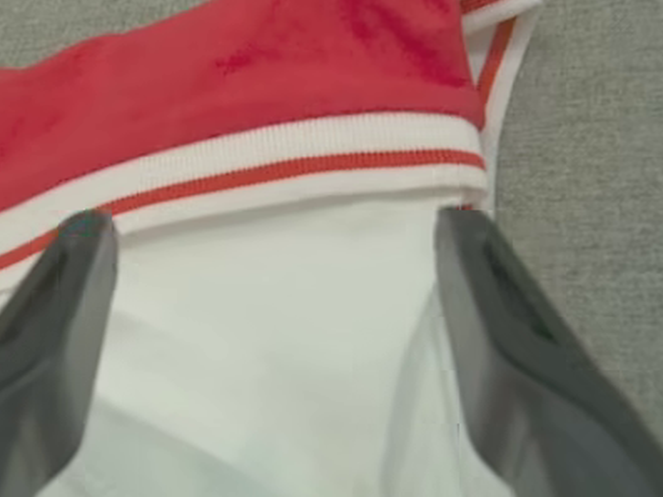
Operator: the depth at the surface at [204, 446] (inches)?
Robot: It's 5.4 in away.
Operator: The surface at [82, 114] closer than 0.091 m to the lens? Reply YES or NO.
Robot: NO
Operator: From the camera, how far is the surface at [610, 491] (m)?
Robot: Roughly 0.074 m.
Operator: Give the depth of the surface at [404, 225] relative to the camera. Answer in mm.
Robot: It's about 163 mm away.
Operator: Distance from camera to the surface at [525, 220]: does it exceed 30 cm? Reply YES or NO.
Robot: NO
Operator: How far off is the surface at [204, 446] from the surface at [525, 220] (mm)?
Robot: Approximately 79 mm.
